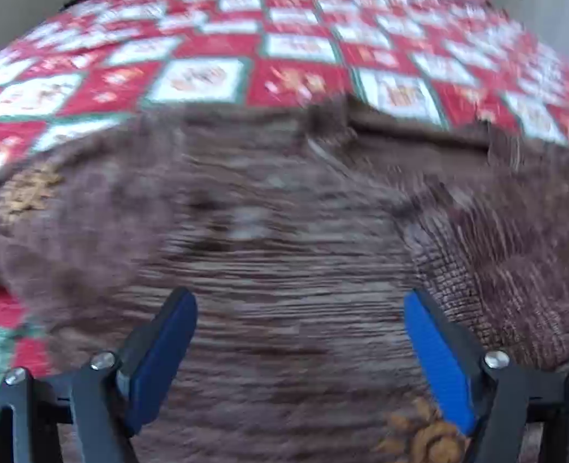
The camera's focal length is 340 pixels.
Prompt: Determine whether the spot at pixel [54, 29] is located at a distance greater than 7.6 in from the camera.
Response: yes

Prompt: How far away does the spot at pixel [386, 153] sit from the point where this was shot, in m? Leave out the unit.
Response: 0.222

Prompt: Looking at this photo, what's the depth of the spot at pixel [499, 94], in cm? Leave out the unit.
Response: 32.2

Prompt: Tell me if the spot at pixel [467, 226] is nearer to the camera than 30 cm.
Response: yes

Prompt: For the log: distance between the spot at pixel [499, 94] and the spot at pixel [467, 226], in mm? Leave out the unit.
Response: 285

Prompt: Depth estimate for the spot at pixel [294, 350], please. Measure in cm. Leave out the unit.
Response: 13.2

